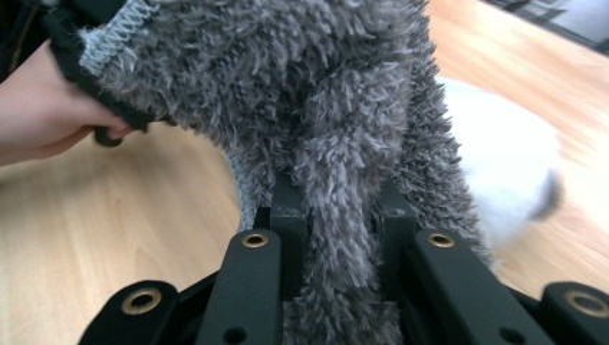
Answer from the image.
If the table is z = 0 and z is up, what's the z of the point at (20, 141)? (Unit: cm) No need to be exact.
~8 cm
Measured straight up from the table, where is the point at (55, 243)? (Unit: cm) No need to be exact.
~0 cm
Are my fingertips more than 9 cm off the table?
yes
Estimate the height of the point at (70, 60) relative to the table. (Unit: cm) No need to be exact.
~13 cm
